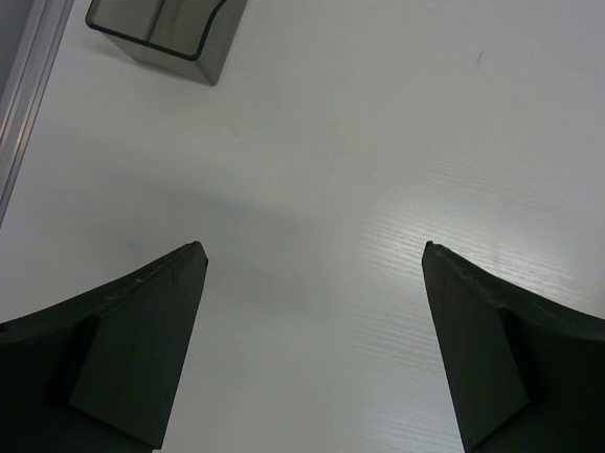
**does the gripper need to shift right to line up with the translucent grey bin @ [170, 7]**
no

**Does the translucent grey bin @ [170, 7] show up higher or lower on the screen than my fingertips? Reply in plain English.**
In the picture, the translucent grey bin @ [170, 7] appears higher than the fingertips.

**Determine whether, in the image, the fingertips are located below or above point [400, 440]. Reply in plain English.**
The fingertips appear above point [400, 440] in the image.

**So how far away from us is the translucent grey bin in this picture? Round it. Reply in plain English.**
In camera coordinates, the translucent grey bin has a depth of 34cm.

